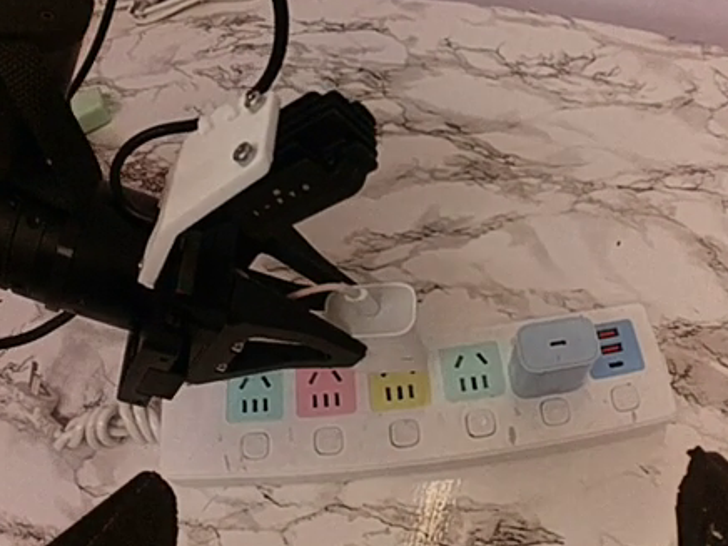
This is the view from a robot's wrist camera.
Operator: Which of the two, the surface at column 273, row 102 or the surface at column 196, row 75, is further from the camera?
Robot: surface at column 196, row 75
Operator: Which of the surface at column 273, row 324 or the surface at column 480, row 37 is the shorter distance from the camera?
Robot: surface at column 273, row 324
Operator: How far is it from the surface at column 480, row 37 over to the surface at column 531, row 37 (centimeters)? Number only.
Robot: 5.2
